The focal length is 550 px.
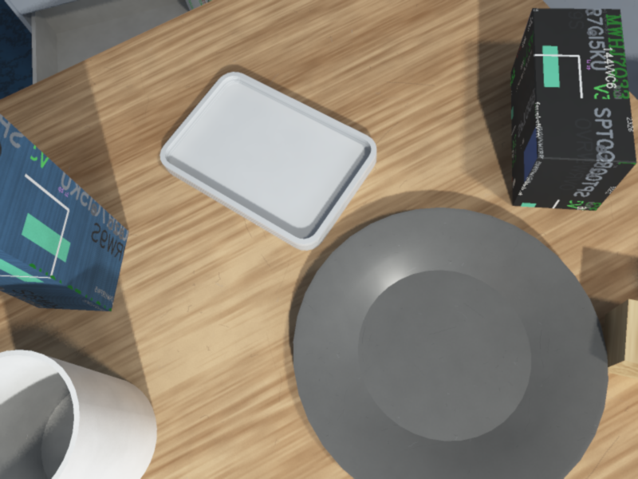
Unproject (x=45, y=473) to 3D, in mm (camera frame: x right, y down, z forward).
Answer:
(-196, 167, 392)

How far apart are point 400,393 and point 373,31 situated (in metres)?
0.331

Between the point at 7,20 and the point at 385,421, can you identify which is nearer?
the point at 385,421

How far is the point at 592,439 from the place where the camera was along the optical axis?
351mm

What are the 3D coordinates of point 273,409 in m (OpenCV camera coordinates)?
(-0.033, 0.123, 0.396)

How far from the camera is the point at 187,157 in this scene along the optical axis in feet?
1.579

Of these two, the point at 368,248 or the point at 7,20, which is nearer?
the point at 368,248

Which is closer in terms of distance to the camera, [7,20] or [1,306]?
[1,306]

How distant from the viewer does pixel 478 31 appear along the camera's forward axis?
50.4 centimetres

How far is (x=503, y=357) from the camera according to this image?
0.390 meters

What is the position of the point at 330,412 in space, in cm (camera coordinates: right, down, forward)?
(0.8, 11.9, 37.8)

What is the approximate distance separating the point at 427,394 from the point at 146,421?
0.198 m

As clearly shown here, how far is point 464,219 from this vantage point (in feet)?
1.371

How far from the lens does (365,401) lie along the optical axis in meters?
0.386

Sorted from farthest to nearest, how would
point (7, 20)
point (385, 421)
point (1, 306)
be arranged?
point (7, 20) → point (1, 306) → point (385, 421)

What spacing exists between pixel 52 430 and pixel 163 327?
0.350 feet

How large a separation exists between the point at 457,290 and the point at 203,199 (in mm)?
222

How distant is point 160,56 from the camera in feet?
1.745

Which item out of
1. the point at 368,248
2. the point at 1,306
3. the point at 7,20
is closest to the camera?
the point at 368,248

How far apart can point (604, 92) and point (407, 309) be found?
0.672 ft

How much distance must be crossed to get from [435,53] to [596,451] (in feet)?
1.141

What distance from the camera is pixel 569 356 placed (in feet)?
1.238

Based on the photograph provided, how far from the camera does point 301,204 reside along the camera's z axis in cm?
45.2
